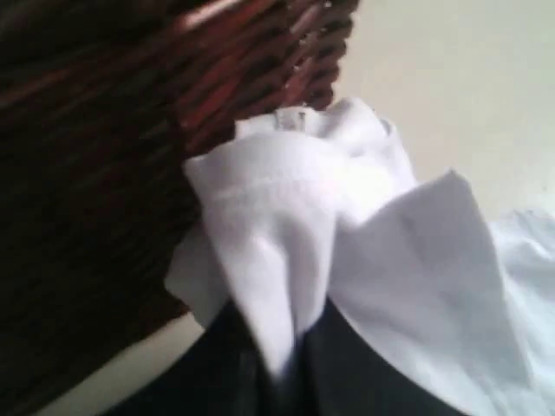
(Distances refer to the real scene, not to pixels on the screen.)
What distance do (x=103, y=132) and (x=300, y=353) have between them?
0.261 feet

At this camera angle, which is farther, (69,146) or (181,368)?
(69,146)

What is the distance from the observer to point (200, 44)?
0.117 metres

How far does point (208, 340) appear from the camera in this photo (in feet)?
0.268

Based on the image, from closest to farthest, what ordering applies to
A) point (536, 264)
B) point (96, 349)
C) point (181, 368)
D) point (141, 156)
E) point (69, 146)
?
point (181, 368), point (69, 146), point (141, 156), point (96, 349), point (536, 264)

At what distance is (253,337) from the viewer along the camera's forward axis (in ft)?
0.269

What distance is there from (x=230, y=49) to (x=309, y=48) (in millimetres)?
43

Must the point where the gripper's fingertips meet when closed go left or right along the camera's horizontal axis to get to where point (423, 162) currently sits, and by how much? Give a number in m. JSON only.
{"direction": "right", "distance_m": 0.119}

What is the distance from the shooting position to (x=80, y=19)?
9.1cm

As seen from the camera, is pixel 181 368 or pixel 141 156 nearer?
pixel 181 368

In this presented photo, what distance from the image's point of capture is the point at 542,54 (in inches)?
17.10

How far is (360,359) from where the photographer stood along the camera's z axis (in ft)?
0.247

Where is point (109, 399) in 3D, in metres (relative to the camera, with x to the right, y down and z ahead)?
(-0.093, 0.117, 0.240)

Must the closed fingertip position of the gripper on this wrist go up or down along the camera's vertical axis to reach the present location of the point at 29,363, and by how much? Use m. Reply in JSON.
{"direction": "down", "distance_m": 0.048}

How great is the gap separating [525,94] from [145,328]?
381 millimetres

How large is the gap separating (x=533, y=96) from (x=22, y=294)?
1.401 ft

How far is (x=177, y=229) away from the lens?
7.41 inches

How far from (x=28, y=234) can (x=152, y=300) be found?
0.364 feet

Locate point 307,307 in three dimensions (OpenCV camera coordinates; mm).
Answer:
(7, 25, 91)

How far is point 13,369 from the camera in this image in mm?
193

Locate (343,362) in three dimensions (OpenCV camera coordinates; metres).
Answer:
(0.012, 0.030, 0.073)

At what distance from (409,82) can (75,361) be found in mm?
347

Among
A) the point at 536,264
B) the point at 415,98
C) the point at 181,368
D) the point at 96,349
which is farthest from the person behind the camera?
the point at 415,98

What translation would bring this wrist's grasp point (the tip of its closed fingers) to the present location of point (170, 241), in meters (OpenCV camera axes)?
(-0.049, -0.008, 0.073)

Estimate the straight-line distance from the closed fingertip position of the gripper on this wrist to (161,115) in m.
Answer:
0.065

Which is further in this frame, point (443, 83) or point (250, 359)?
point (443, 83)

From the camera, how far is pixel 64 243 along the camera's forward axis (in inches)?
5.69
